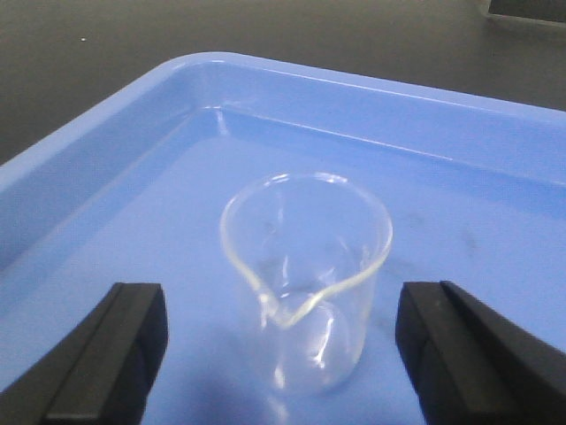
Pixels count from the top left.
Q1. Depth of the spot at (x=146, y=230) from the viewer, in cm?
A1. Approximately 22.0cm.

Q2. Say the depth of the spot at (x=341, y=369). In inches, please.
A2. 6.7in or so.

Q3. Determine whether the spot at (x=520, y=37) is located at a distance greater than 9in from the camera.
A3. yes

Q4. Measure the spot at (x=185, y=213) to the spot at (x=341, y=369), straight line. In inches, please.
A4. 4.4in

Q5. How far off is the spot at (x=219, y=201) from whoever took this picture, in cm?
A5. The spot at (x=219, y=201) sits about 23.7cm away.

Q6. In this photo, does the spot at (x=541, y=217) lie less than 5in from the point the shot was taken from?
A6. no

